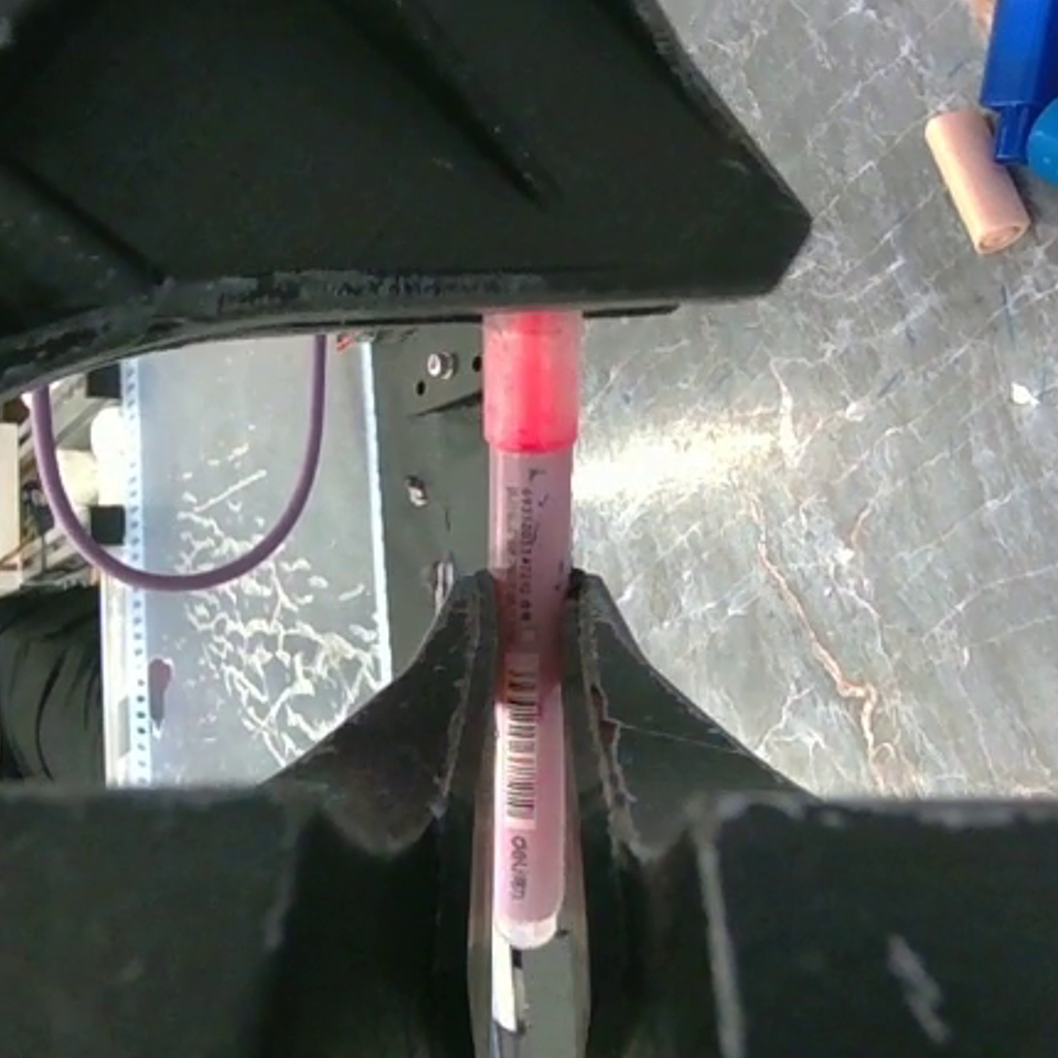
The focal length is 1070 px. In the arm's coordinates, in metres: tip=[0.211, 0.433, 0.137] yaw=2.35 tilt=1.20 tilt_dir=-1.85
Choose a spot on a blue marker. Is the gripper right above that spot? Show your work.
Blue marker: pixel (1039, 6)
Where the gripper would land: (1003, 573)
Gap right in the picture: about 0.020 m
Gap up in the picture: about 0.114 m
Picture right, in the arm's axes = (cos(yaw), sin(yaw)) = (cos(2.35), sin(2.35)) = (-0.703, 0.711)
Picture up, in the arm's axes = (-sin(yaw), cos(yaw)) = (-0.711, -0.703)
Move = gap right * picture right + gap up * picture up = 0.020 * (-0.703, 0.711) + 0.114 * (-0.711, -0.703) = (-0.095, -0.066) m
New position = tip + move = (0.211, 0.433) + (-0.095, -0.066) = (0.116, 0.367) m
Distance to move = sqrt((-0.095)^2 + (-0.066)^2) = 0.116 m
Lined up (within 0.02 m)? 0.116 >= 0.02, so no
